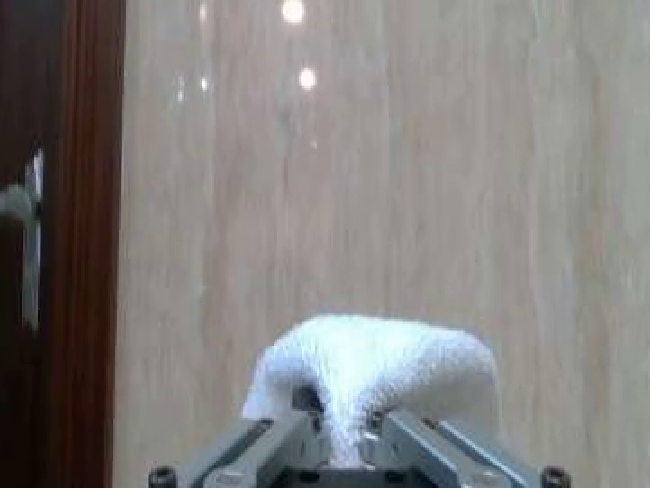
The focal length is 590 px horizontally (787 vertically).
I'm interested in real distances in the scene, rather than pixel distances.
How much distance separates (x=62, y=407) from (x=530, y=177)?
0.430m

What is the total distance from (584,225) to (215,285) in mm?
324

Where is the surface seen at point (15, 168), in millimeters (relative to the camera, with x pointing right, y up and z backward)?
(-335, 62, -619)

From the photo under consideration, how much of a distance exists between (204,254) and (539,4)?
343mm

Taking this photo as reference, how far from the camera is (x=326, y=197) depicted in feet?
1.695

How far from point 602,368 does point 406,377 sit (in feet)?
1.253

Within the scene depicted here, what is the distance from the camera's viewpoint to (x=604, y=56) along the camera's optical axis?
1.700 feet

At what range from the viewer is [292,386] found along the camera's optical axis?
0.204m

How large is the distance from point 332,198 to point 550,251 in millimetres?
192

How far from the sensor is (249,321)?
51.3cm

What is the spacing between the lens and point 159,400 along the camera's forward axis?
511 mm

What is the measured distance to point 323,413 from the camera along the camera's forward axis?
0.189 meters

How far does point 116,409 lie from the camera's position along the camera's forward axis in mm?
510

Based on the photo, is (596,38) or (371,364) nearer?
(371,364)

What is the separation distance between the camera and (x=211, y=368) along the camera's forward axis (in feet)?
1.678

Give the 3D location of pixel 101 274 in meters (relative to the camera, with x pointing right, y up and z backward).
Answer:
(-0.191, -0.019, -0.494)

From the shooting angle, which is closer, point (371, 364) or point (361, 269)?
point (371, 364)

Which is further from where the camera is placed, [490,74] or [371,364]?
[490,74]

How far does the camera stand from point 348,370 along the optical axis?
190 mm

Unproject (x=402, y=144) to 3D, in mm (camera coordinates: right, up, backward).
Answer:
(69, 66, -517)

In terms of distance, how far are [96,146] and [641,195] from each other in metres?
0.476
